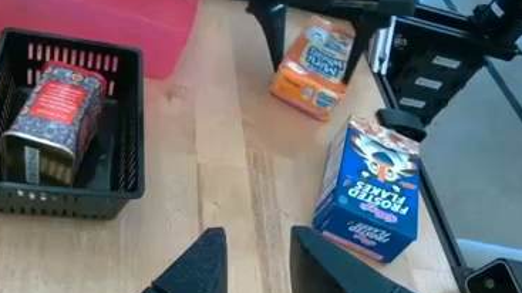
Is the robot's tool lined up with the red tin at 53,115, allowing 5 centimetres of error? No.
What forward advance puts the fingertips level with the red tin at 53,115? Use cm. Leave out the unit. 19.5
